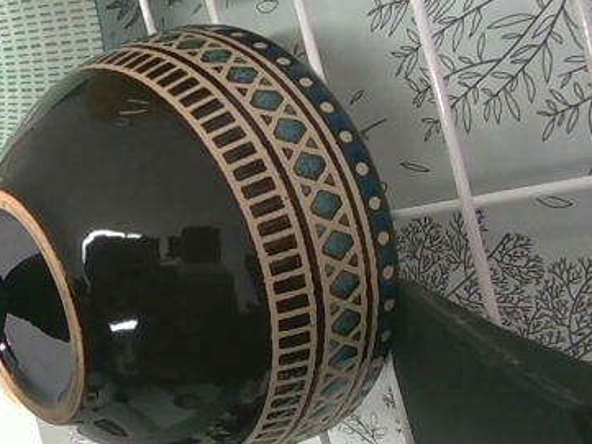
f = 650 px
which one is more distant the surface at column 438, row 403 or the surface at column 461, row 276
the surface at column 461, row 276
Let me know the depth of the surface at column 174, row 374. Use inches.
4.6 inches
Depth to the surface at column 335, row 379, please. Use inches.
5.2 inches
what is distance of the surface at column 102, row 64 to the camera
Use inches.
5.3 inches
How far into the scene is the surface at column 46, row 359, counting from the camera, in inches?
5.0 inches
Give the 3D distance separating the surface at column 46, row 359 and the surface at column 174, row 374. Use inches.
1.2 inches
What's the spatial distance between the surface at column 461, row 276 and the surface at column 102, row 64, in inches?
4.4 inches
